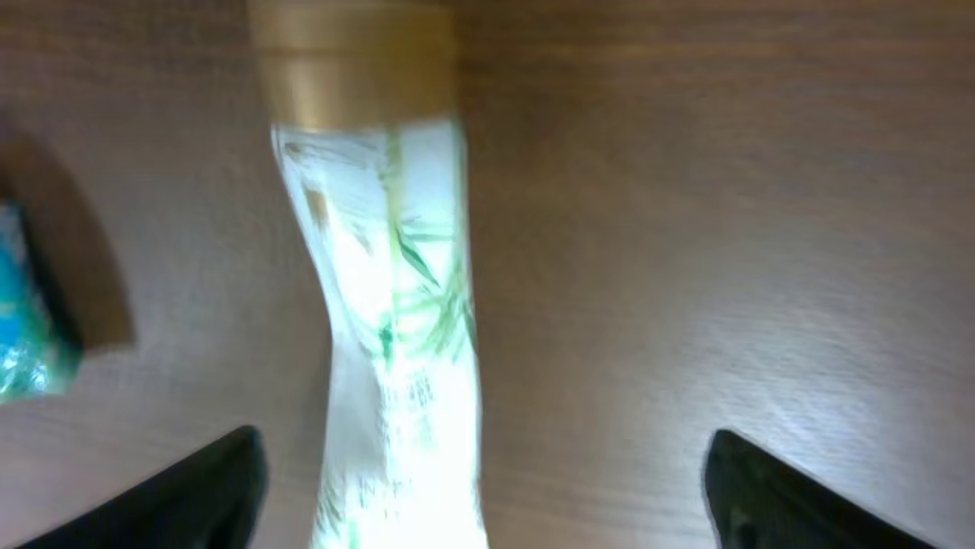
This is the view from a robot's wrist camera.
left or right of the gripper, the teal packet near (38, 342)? In this image, the teal packet near (38, 342) sits on the gripper's left.
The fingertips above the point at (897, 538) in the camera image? Yes.
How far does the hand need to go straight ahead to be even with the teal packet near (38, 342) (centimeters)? The axial distance from the jaws to the teal packet near (38, 342) is 9.3 cm.
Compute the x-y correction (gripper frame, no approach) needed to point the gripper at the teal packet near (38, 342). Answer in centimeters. The in-plane displacement from the gripper axis to the teal packet near (38, 342) amounts to 17.7 cm left and 3.5 cm down.
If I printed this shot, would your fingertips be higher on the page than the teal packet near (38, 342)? No.
